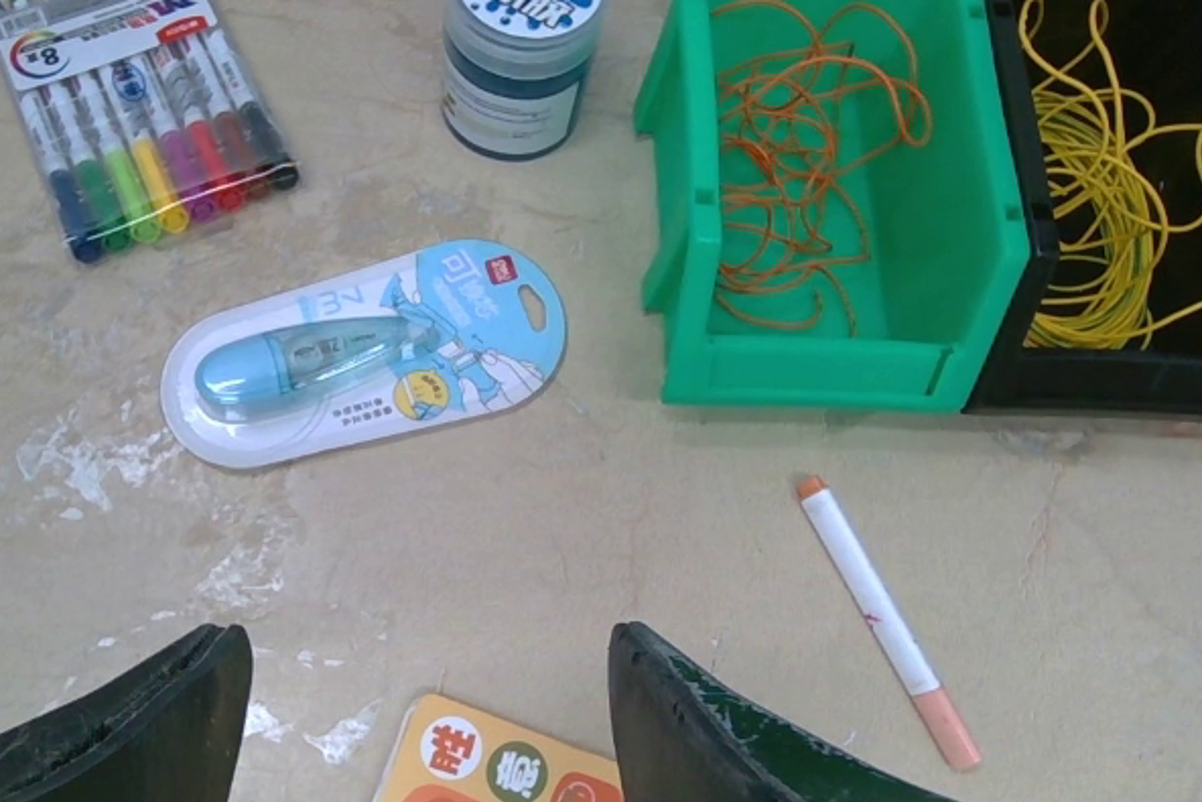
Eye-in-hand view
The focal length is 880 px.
> Give the true size of the correction-tape pack at pixel (407, 346) along its longest axis.
16.8cm
> How far away does the small jar sit from the point where this was shot?
33.0cm
> Determine the distance from the marker pack at pixel (157, 143) to the small jar at pixel (520, 41).
16.0cm
> What's the camera depth reading for the correction-tape pack at pixel (407, 346)?
35.5cm
